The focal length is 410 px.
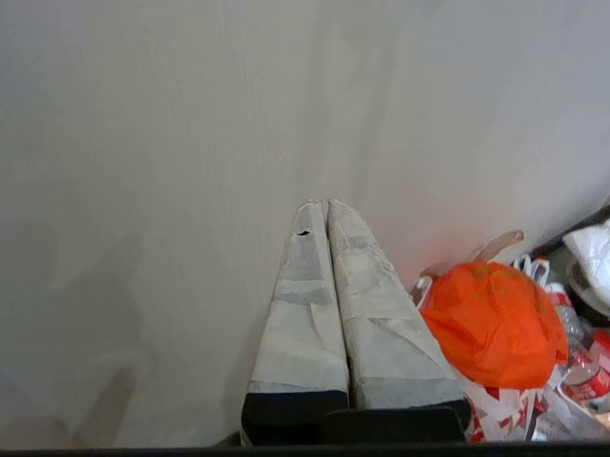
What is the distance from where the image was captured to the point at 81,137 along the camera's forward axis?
0.837 ft

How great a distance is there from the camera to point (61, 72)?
0.226m

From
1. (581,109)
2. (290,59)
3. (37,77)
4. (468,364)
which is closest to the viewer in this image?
(37,77)

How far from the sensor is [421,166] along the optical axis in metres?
0.486

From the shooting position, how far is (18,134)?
0.236 metres

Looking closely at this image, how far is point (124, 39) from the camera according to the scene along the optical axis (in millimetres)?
234

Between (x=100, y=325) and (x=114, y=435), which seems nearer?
(x=100, y=325)

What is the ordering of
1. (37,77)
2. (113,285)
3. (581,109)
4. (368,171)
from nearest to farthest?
(37,77), (113,285), (368,171), (581,109)

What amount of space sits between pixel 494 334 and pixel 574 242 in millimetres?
478

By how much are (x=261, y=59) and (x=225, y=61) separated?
2.7 centimetres

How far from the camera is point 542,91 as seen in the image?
52.9 cm

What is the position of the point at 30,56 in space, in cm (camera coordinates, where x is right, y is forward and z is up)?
(-14.5, 21.4, 9.1)

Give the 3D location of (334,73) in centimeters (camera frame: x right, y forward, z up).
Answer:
(2.3, 33.3, 12.3)

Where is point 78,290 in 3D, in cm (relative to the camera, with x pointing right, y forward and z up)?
(-18.5, 33.0, -5.1)

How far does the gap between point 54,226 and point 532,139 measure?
1.973ft

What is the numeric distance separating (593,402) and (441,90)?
62.8 cm

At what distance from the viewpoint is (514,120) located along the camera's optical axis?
1.765ft

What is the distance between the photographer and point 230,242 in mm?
391

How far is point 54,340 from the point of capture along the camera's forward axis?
0.351 meters

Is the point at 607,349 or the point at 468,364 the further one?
the point at 607,349

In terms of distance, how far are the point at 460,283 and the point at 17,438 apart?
57.9cm

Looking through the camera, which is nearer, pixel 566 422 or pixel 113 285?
pixel 113 285

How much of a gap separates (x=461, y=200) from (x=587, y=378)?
0.407 meters
